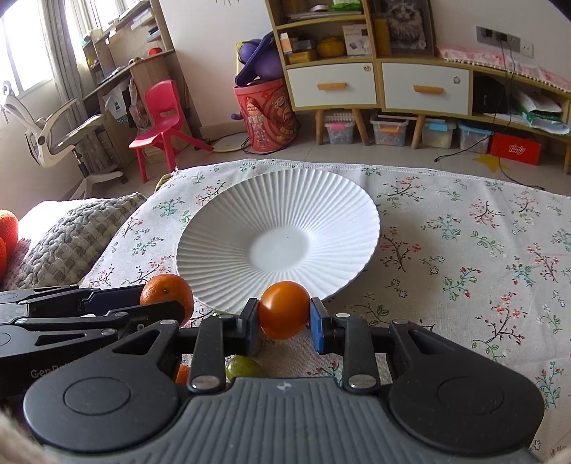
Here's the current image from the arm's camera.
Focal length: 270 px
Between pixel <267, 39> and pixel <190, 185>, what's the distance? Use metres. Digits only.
0.875
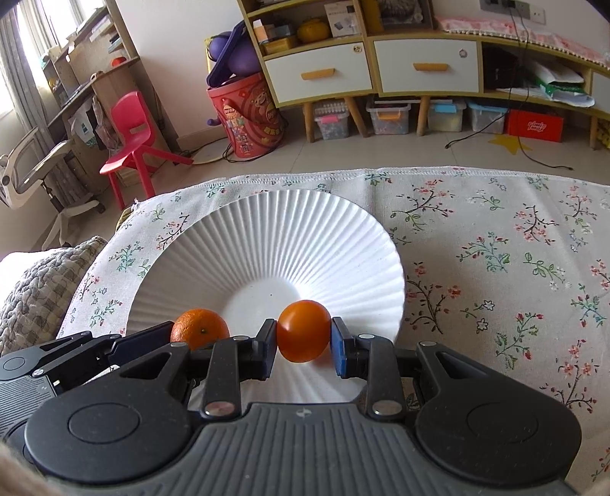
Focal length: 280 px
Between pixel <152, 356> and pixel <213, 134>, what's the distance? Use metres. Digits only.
1.539
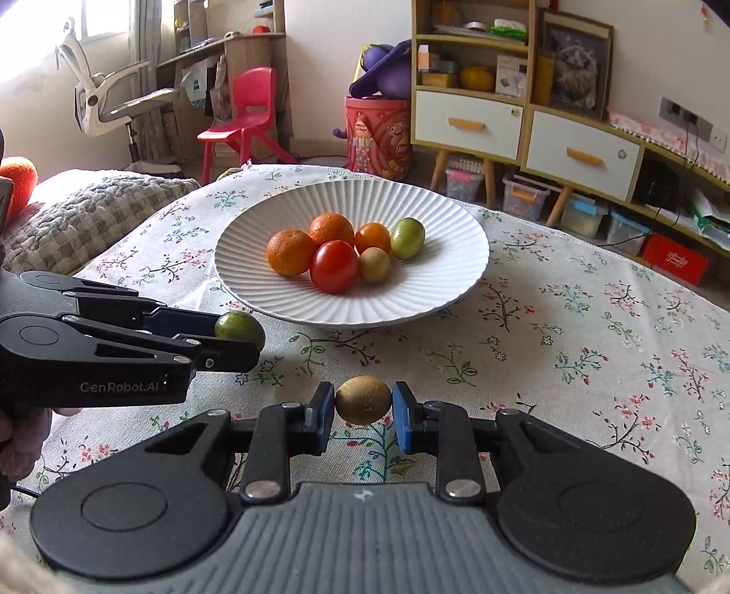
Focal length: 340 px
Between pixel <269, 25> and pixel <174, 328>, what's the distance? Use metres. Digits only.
1.843
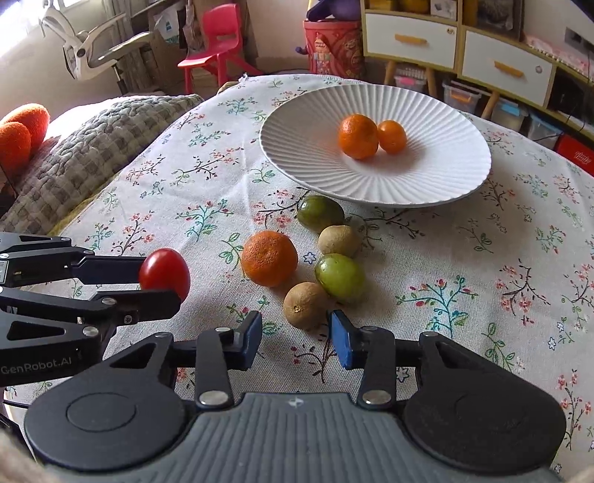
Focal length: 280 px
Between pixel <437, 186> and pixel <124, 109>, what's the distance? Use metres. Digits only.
0.450
